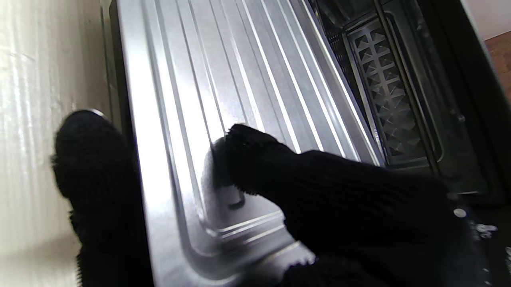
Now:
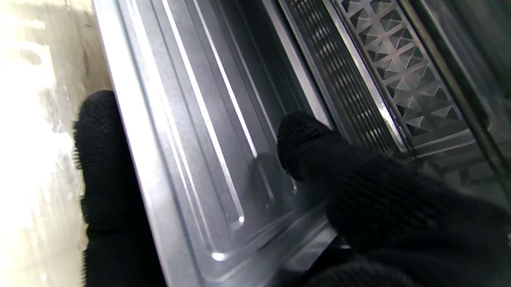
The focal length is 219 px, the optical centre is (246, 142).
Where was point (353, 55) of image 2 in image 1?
[361, 92]
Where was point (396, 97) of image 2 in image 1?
[385, 127]
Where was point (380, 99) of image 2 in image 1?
[374, 126]
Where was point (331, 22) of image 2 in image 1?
[350, 65]
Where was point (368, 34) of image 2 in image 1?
[374, 80]
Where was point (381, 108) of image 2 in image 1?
[374, 132]
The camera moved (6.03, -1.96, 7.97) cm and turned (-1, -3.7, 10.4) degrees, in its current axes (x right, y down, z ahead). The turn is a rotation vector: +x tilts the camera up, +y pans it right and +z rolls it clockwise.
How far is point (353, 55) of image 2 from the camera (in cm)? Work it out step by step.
Same point in image 1: (361, 92)
Lens distortion: small
Corrected for the turn = (361, 92) rotated by (1, 3.7, -10.4) degrees = (368, 64)
Shift in x = 368 − 353 = 15 px
Pixels from centre = 368 − 246 = 122 px
Depth = (focal length × move right − pixels from centre × move ahead) ÷ shift = (219 × 6.03 − 122 × 7.97) ÷ 15 = (1320.57 − 972.34) ÷ 15 = 348.23 ÷ 15 = 23.2 cm
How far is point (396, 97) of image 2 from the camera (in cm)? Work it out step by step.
Same point in image 1: (385, 127)
Lens distortion: small
Corrected for the turn = (385, 127) rotated by (1, 3.7, -10.4) degrees = (400, 95)
Shift in x = 400 − 396 = 4 px, too small to triangulate
Estimated depth ≈ 21.0 cm
